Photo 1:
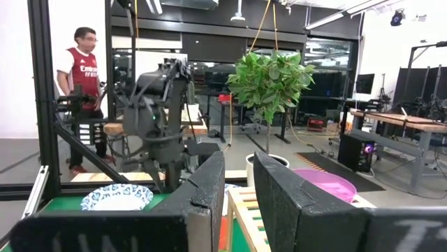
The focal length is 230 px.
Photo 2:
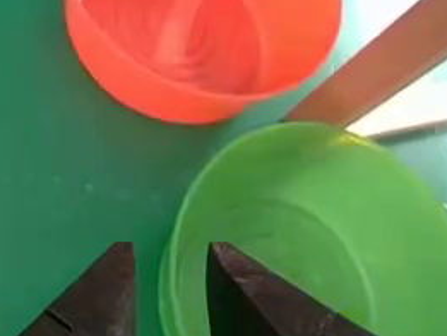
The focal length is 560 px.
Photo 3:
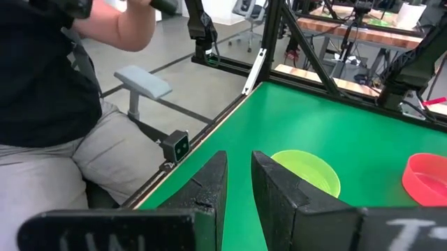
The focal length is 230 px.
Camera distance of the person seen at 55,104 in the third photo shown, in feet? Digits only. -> 1.5
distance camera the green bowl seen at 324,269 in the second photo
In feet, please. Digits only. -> 0.8
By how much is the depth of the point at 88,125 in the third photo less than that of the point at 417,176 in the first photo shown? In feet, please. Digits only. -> 5.8
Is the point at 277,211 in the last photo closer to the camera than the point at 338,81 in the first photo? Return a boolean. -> True
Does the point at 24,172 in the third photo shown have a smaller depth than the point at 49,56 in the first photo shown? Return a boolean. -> True
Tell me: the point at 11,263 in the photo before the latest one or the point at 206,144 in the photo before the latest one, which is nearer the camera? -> point at 11,263 in the photo before the latest one
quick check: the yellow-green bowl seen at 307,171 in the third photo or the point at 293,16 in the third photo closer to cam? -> yellow-green bowl seen at 307,171 in the third photo
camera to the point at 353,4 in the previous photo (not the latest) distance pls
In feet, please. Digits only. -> 1.0
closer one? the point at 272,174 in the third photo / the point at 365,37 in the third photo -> point at 272,174 in the third photo
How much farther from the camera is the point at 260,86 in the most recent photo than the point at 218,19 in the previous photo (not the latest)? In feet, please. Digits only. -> 1.6
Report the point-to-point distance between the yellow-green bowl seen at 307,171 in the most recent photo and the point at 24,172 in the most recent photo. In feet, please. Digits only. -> 1.8
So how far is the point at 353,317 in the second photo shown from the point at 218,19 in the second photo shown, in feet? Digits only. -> 0.5
